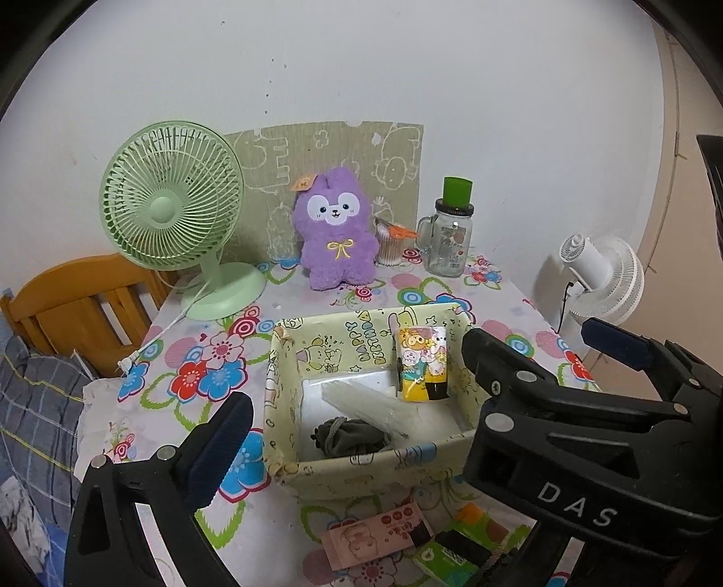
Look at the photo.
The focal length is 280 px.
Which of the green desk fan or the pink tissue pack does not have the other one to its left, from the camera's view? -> the green desk fan
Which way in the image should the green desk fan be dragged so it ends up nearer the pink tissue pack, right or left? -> right
